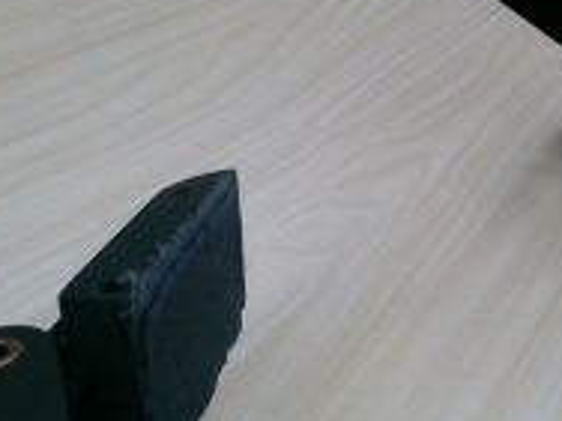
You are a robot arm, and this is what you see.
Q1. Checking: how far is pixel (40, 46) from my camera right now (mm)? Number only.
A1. 353

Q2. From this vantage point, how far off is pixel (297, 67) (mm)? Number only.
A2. 393

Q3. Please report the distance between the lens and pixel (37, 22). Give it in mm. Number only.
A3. 362

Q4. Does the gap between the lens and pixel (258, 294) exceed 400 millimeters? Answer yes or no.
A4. no

